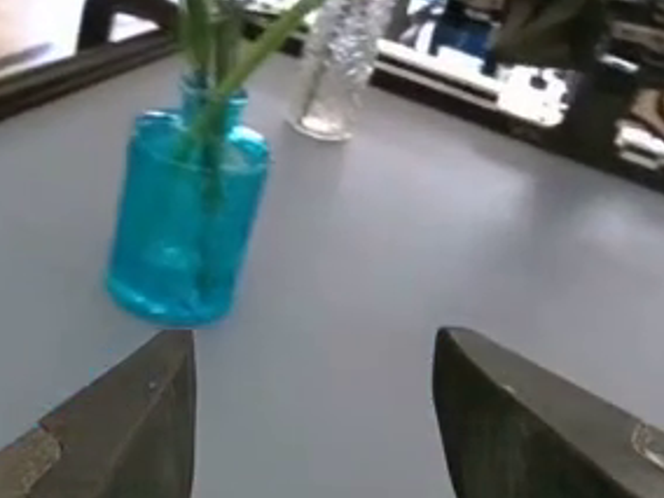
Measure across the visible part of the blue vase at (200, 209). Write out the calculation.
Actual span ≈ 6.0 cm
Edge pixels: (121, 196), (252, 218)
Span in the image = √((252 − 121)² + (218 − 196)²) = 133 px
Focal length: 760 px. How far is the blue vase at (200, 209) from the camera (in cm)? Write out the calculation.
Depth = focal length × actual span ÷ span in the image = 760 × 6.0 ÷ 133 = 34.3 cm
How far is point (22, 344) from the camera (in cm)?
31.5
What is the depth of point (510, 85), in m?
0.78
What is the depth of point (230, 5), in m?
0.29
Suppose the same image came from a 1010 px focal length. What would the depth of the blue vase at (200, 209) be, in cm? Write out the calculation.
Depth = focal length × actual span ÷ span in the image = 1010 × 6.0 ÷ 133 = 45.6 cm
